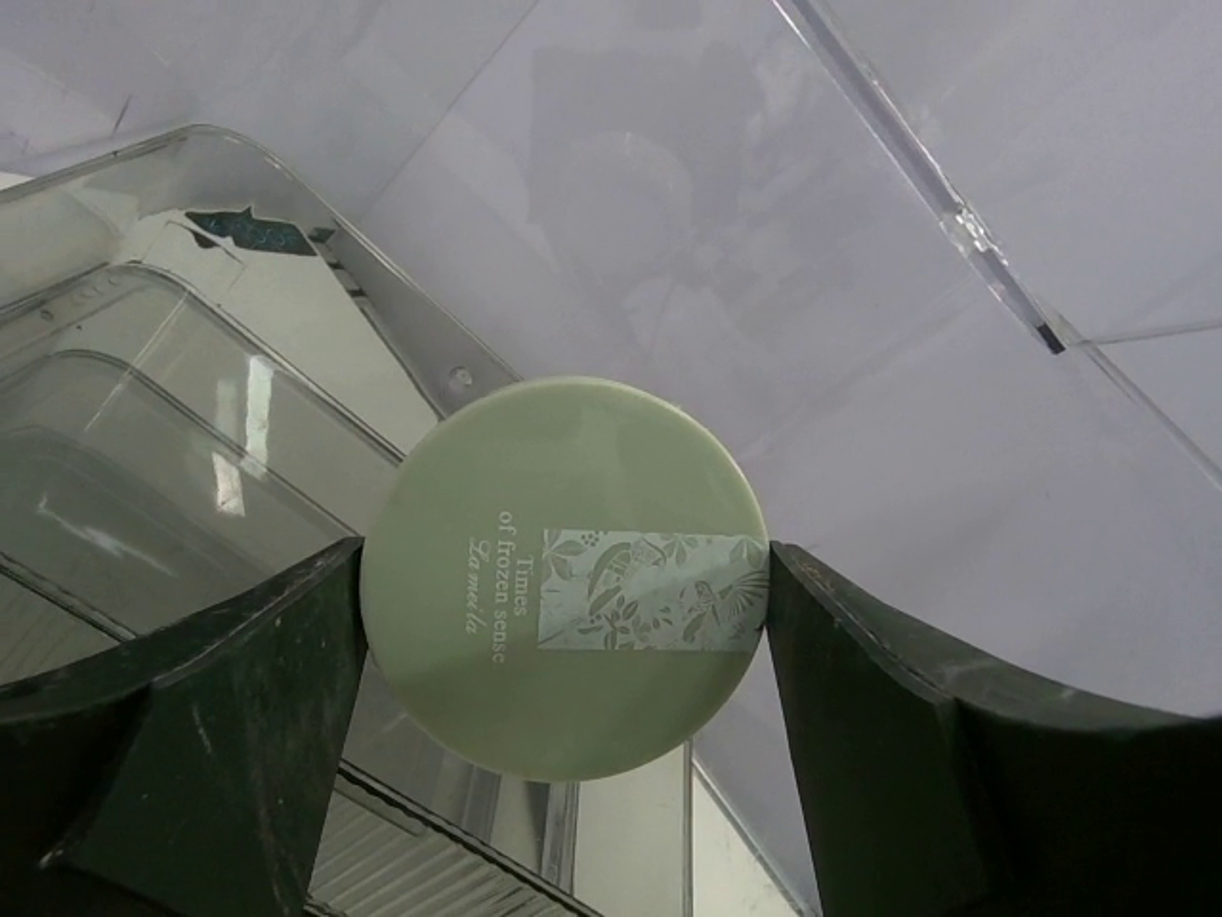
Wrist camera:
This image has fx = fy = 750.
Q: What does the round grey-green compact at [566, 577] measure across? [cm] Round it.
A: Around 7 cm, I'd say.
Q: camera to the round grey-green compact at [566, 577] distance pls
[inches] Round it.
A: Estimated at 5 in.
